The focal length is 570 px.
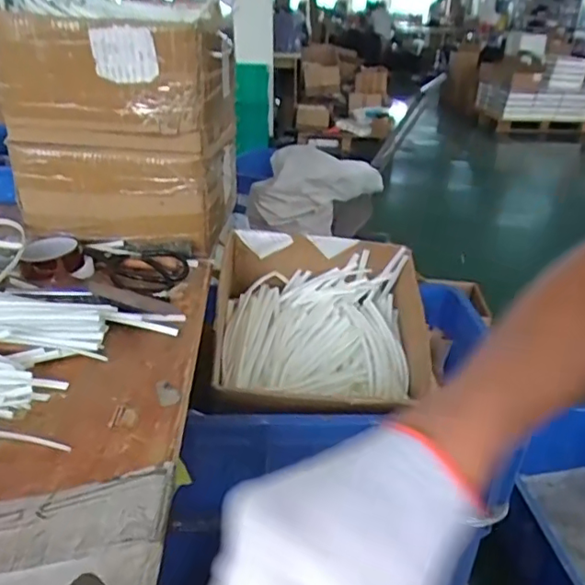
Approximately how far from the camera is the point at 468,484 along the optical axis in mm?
244

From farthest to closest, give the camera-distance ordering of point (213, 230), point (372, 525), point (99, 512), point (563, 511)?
point (563, 511) > point (213, 230) > point (99, 512) > point (372, 525)

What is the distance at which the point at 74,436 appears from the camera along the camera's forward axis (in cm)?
56.7

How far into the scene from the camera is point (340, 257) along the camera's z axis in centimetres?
107.2

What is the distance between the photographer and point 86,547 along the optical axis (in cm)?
44.5

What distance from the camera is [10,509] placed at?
0.48 metres

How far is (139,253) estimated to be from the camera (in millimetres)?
983

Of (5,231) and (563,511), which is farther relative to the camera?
(563,511)

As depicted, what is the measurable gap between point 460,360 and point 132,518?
2.737ft

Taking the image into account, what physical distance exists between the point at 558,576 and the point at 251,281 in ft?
2.76

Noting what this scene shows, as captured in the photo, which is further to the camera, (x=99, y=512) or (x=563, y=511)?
(x=563, y=511)

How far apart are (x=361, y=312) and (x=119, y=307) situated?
0.46 meters

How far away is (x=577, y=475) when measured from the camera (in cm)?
162.9

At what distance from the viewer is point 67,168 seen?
39.82 inches

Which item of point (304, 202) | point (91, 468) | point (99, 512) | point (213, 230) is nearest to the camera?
point (99, 512)

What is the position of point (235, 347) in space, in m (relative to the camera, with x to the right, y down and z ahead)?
(-0.097, 0.093, 0.959)

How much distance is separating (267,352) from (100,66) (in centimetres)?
52.8

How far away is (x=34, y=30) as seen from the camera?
0.94m

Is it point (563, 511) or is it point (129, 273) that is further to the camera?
point (563, 511)

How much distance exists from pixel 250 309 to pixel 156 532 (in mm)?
606

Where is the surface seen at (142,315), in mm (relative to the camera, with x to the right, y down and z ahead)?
(-203, 33, 777)

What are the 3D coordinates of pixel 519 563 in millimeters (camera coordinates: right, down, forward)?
(473, 565, 1147)

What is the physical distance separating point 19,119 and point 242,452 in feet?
2.34
